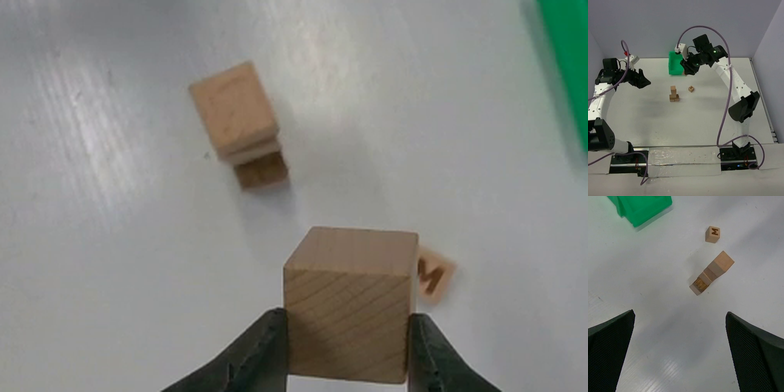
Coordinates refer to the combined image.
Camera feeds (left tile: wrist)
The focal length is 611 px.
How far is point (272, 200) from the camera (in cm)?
39.9
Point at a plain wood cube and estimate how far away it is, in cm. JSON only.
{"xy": [352, 303], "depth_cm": 14.2}
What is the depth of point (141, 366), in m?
0.40
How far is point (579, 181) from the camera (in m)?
0.42
